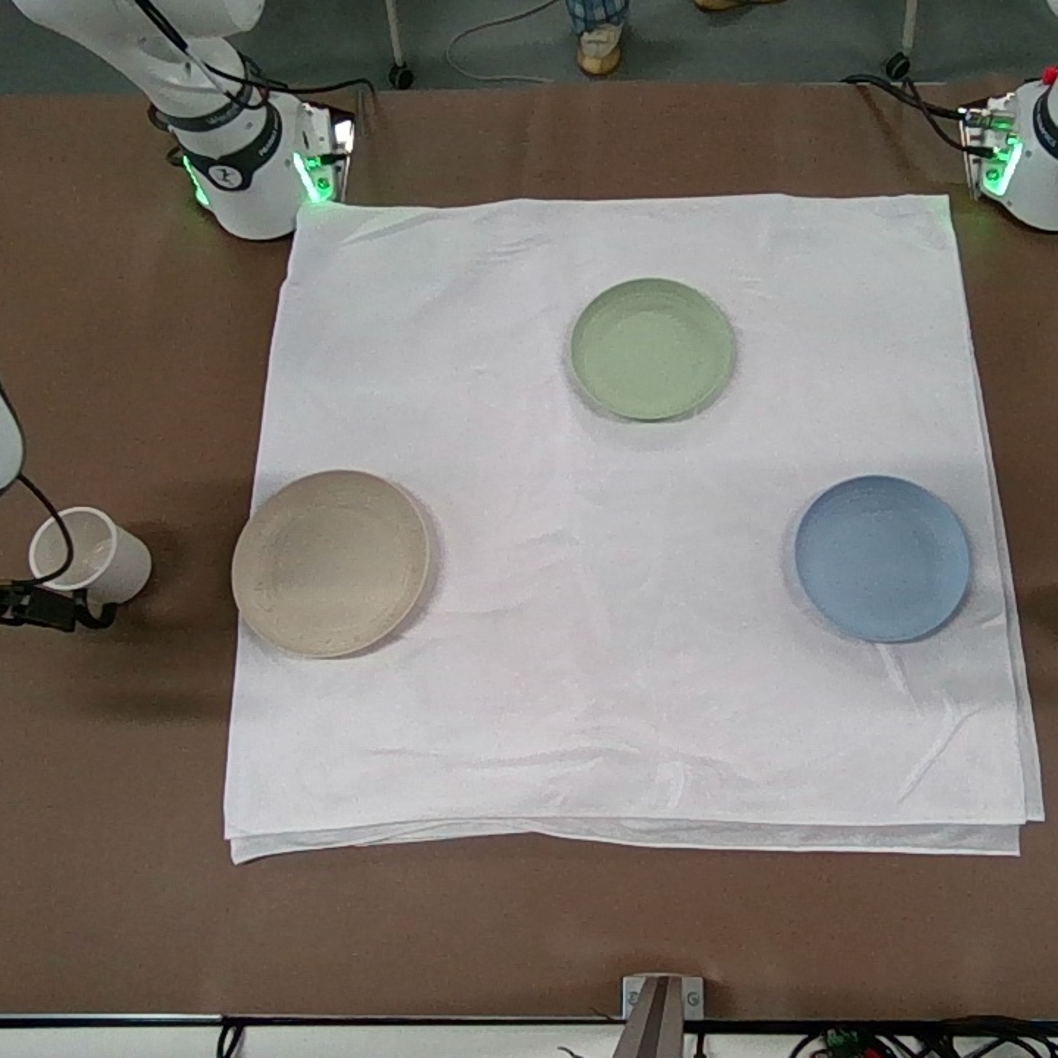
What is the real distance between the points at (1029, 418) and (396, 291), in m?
0.83
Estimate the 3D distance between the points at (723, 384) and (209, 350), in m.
0.67
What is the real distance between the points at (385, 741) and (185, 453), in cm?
46.2
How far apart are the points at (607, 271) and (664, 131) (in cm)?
24.7
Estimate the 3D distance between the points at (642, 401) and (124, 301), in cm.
71.2
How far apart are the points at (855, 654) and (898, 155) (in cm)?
72.2
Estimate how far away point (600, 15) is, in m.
2.35
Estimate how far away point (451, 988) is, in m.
0.97
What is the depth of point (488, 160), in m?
1.33
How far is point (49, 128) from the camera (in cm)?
136.6
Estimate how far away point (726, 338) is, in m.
1.20
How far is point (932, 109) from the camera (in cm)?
132.3
